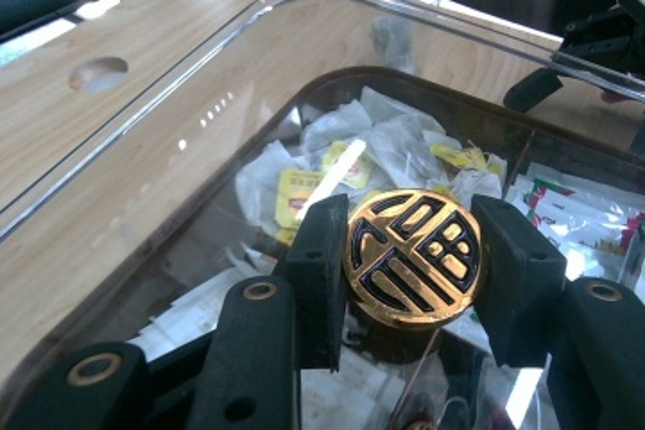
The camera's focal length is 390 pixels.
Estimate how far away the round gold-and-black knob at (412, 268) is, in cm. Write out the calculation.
Real span: about 3.4 cm
Endpoints: (412, 189), (412, 328)
Apparent span = 328 - 189 = 139 px
Depth = focal length * real span / apparent span = 390 * 3.4 / 139 = 9.5 cm
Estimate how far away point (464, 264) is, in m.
0.09
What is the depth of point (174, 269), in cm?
18.7
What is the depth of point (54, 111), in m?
0.31
